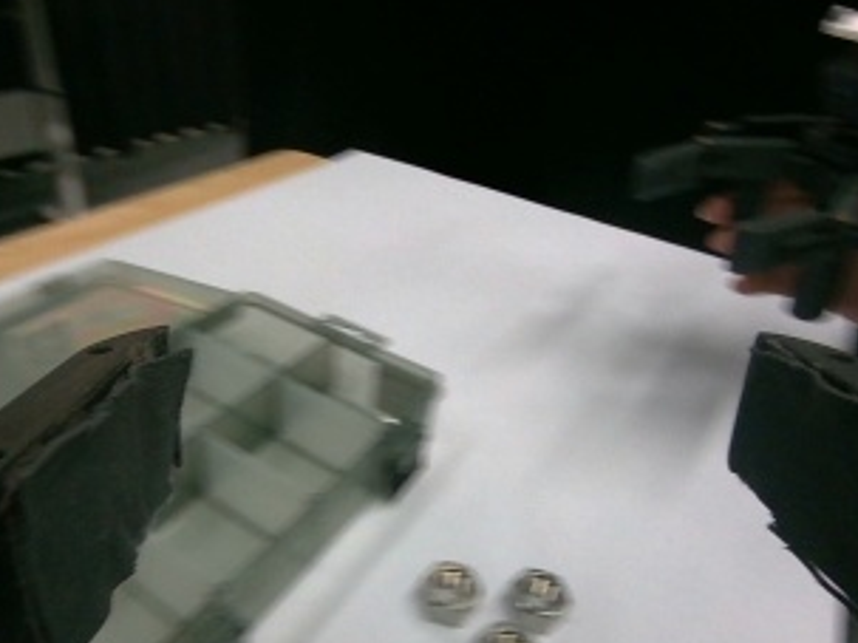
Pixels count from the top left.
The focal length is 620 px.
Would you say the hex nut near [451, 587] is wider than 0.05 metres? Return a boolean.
False

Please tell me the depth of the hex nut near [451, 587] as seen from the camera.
Approximately 0.243 metres.

